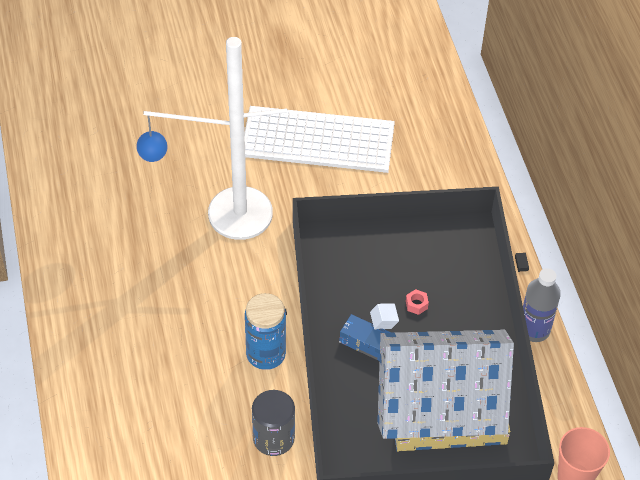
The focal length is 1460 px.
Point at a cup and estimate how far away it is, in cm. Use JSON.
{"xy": [582, 454], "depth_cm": 253.0}
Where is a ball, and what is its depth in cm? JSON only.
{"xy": [151, 146], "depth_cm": 265.2}
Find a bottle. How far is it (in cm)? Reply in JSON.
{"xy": [541, 305], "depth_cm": 260.7}
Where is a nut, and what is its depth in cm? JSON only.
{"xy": [417, 307], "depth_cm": 271.7}
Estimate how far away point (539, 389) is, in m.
2.558
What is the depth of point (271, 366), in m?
2.646
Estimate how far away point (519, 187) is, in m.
3.738
